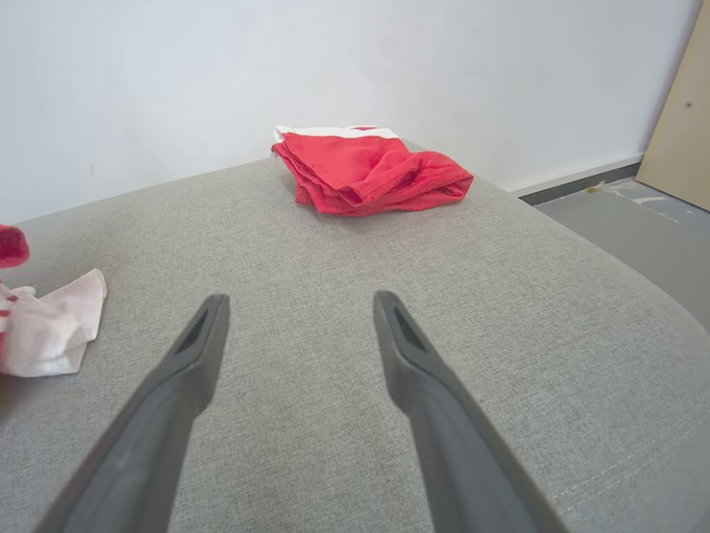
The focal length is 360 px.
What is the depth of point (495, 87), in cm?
70.9
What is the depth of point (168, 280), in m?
0.29
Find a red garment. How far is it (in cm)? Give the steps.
Location: (407, 183)
Edge pixels: (291, 171), (468, 172)
Size in pixels = √((468 − 291)² + (172 − 171)²) = 177 px
Real size ≈ 16.5 cm
Depth = focal length × real size / size in pixels = 360 × 16.5 / 177 = 33.6 cm
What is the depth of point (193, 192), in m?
0.43
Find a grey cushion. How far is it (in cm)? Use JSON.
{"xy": [592, 367], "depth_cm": 21.0}
